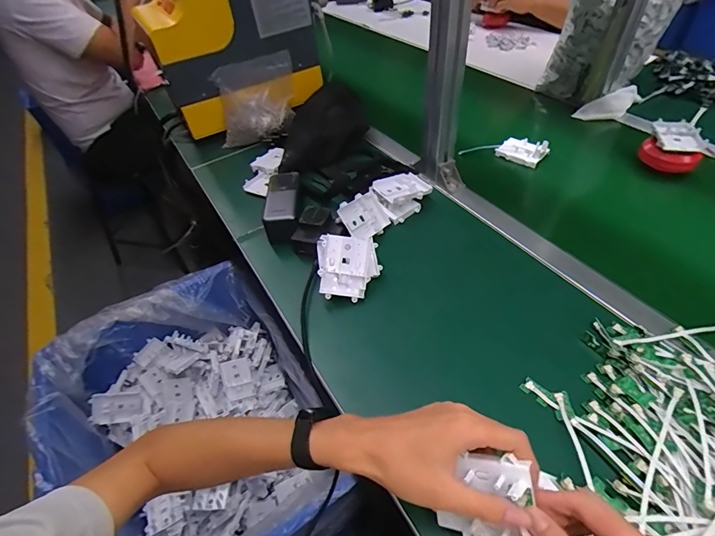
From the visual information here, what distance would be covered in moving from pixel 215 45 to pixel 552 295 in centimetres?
84.5

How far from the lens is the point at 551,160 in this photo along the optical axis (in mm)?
915

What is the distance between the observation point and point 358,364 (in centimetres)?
48.3

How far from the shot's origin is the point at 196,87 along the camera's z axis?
830 mm

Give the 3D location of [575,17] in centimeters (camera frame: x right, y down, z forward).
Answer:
(42.9, -49.5, 76.1)

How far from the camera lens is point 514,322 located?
1.621 ft

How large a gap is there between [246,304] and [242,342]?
0.285 feet

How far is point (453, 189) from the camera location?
26.18 inches

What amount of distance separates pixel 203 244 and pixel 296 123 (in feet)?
2.27

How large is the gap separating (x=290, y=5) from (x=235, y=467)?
0.80 metres

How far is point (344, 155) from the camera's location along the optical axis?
73.4 cm

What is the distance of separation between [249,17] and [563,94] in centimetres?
68.0

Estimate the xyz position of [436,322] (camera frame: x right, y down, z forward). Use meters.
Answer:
(0.103, 0.072, 0.507)

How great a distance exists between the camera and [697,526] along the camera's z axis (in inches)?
12.36

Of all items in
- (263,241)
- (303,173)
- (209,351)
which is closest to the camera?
(263,241)

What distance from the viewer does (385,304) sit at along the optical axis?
52.2 cm

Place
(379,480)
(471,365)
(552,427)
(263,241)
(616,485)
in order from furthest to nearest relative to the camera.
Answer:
(263,241), (471,365), (552,427), (616,485), (379,480)

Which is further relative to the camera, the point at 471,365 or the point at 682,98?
the point at 682,98

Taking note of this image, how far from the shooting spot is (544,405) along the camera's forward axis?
408 millimetres

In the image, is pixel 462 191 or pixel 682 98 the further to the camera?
pixel 682 98

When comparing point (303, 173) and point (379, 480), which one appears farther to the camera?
point (303, 173)

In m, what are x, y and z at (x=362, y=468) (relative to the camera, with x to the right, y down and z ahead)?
(0.004, 0.157, 0.302)

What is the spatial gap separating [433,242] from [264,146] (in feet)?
1.46
